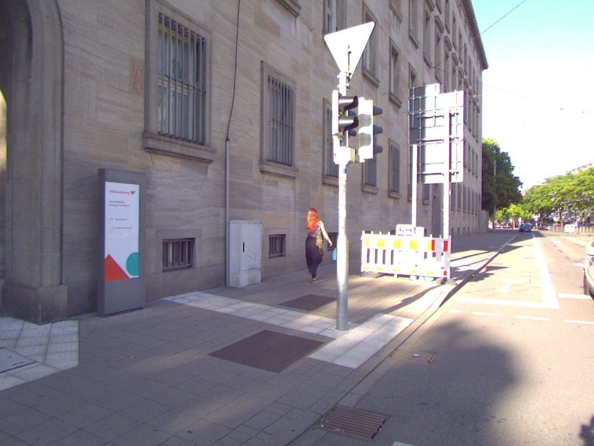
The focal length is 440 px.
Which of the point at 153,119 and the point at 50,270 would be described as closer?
the point at 50,270

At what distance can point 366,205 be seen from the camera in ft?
53.5

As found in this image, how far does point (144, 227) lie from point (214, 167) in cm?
204

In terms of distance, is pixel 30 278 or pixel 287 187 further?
pixel 287 187

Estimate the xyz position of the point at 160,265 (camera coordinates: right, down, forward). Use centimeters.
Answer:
(-225, 67, 734)

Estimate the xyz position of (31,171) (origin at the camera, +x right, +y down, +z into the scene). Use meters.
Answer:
(-3.38, -0.63, 5.67)

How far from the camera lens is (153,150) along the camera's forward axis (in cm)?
719

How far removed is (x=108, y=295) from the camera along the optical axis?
605 centimetres

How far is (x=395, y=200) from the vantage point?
1971 centimetres

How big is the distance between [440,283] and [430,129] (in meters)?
8.21

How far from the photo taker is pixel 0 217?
20.5 ft

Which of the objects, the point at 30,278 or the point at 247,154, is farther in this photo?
the point at 247,154

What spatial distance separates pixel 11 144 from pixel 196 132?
3.18 metres

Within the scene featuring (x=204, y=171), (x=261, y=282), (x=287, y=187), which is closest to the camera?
(x=204, y=171)

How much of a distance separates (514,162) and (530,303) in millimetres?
69039

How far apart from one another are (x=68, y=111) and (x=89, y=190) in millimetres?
1034

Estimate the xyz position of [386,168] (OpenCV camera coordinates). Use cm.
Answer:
(373, -221, 1845)

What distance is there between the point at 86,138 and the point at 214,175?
9.05 ft

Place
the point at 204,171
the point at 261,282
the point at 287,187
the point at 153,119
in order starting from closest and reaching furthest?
1. the point at 153,119
2. the point at 204,171
3. the point at 261,282
4. the point at 287,187

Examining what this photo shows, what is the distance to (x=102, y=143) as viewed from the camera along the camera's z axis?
20.9ft

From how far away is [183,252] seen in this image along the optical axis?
826cm

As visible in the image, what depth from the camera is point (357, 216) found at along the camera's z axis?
15380 millimetres

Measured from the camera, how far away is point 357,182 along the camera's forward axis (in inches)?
609
